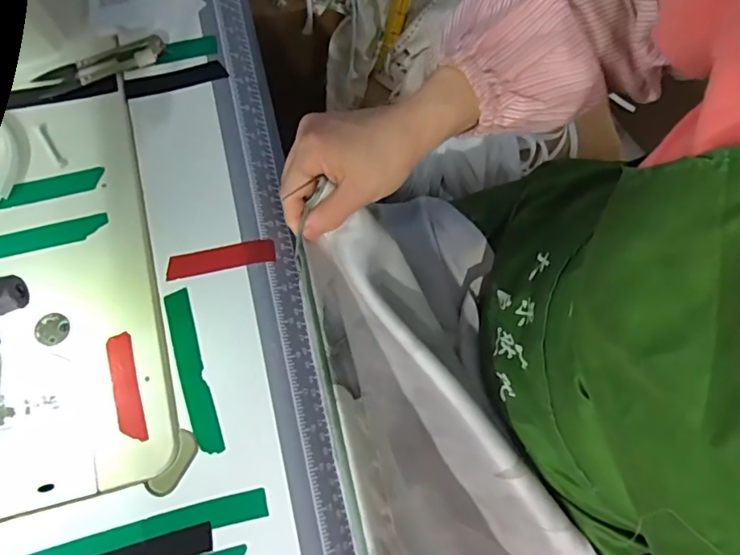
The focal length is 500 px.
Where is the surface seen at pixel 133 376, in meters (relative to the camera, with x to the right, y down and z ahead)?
(-0.160, 0.067, 0.342)

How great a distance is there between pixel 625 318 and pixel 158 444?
291mm

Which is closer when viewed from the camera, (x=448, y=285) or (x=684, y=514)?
(x=684, y=514)

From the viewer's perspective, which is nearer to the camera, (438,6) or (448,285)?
(448,285)

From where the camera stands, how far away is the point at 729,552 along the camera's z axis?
0.729 feet

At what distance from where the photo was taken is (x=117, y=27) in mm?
403

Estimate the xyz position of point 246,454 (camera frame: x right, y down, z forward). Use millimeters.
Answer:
(-81, 116, 330)

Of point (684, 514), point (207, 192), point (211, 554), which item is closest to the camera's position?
point (684, 514)

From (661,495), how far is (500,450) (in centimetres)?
18.1

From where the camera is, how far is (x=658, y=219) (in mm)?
235

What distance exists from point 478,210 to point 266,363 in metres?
0.315

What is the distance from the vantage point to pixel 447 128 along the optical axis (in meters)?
0.343

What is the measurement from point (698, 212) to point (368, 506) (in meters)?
0.254

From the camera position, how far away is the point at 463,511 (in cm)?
47.4

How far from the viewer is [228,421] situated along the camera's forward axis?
0.335 metres

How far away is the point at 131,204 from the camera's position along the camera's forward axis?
37.1 cm

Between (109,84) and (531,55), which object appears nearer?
(531,55)

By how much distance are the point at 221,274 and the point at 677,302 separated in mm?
277

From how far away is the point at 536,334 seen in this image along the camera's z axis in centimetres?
39.1

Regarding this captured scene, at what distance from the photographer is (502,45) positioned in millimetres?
331

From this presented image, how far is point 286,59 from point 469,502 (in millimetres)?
649

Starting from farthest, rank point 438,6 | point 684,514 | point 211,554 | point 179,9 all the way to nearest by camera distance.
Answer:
1. point 438,6
2. point 179,9
3. point 211,554
4. point 684,514

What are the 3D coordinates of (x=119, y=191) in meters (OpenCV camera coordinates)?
(-0.186, -0.064, 0.373)
